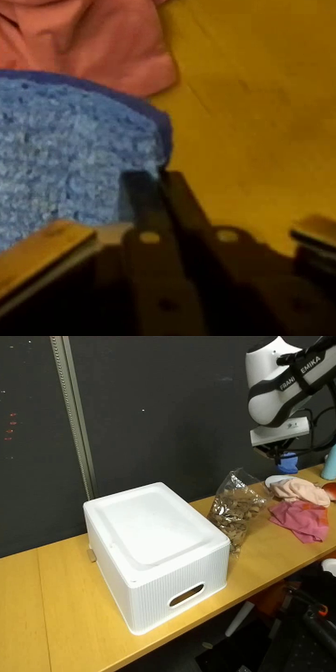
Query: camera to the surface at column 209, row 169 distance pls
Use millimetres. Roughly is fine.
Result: Depth: 468 millimeters.
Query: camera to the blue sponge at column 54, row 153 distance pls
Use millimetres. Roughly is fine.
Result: Depth: 180 millimeters.
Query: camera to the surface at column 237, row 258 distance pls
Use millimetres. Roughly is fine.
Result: Depth: 122 millimeters.
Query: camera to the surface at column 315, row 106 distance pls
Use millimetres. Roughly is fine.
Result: Depth: 418 millimeters.
